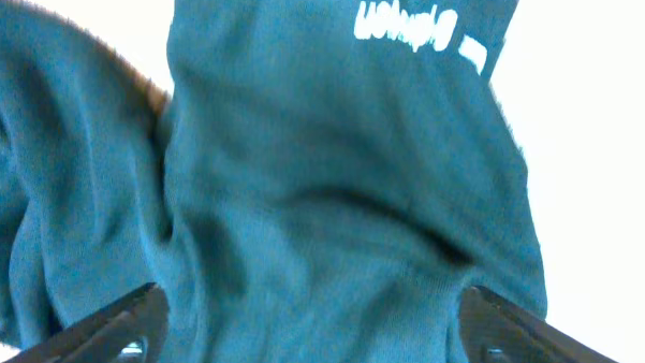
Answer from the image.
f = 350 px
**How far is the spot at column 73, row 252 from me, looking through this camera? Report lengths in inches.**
~7.9 inches.

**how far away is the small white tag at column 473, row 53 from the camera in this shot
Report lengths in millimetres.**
~141 millimetres.

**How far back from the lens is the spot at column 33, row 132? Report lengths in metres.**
~0.186 metres.

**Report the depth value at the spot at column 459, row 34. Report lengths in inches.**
~5.5 inches.

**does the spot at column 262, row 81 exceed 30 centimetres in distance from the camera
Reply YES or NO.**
NO.

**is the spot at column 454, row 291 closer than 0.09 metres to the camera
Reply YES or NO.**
NO.

